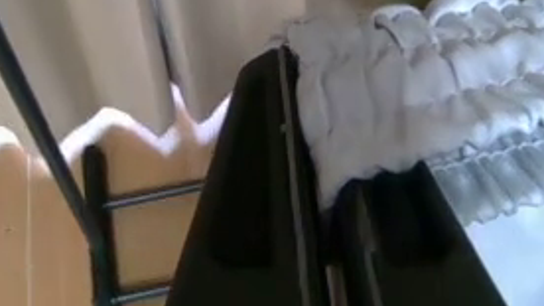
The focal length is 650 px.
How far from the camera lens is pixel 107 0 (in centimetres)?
90.6

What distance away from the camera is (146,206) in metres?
1.092

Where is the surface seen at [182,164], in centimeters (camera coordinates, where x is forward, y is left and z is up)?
(114.6, 15.8, -1.9)

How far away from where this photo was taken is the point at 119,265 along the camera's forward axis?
3.397 feet

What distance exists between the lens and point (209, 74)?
108.2 centimetres

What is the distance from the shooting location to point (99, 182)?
1.112 meters

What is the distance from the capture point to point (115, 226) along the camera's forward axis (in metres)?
1.072

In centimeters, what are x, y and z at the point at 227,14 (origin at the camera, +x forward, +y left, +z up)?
(100.6, 7.0, 21.8)

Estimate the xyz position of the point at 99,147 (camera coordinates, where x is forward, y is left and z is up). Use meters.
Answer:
(1.158, 0.308, 0.012)

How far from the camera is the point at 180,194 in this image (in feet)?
3.610

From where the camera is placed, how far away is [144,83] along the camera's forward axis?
1040 millimetres

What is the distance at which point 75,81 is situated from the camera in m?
1.074
